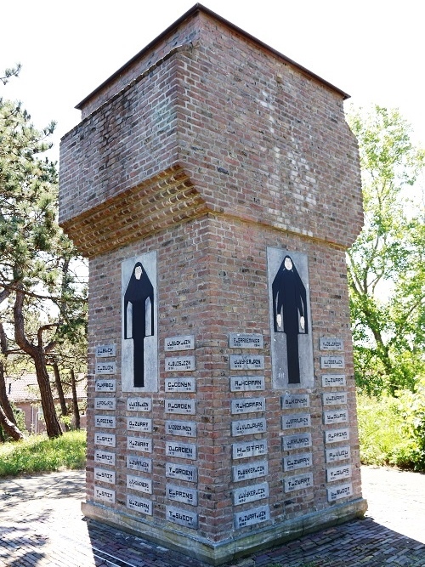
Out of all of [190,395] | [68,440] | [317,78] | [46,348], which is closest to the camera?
[190,395]

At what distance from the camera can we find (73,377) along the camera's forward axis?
96.1ft

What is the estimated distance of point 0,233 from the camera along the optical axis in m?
11.1

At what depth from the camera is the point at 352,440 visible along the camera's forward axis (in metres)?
7.43

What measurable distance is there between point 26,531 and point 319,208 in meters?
6.19

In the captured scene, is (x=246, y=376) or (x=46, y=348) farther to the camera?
(x=46, y=348)

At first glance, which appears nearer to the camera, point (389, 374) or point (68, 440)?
point (68, 440)

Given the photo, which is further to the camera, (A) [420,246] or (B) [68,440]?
(A) [420,246]

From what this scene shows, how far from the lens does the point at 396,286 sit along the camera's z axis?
24.3 metres

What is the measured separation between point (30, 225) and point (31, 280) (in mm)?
1374

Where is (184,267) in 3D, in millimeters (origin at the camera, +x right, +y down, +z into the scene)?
(-359, -204, 6309)

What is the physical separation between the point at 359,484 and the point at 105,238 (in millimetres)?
5269

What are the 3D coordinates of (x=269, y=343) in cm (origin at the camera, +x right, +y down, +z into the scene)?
(73, 77, 649)

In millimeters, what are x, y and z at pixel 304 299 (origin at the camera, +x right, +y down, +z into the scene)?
(1313, 230, 7125)

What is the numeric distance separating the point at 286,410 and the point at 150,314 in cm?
221

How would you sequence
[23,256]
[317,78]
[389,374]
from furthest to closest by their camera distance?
[389,374] > [23,256] > [317,78]

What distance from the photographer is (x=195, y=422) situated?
5840 mm

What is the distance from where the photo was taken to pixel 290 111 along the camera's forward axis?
744cm

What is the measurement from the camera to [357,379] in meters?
24.0

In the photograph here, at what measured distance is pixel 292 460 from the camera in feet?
21.2

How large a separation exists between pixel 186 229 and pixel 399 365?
19.5 m

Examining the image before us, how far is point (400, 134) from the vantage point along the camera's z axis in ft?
82.2

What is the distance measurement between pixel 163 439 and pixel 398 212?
21.8m
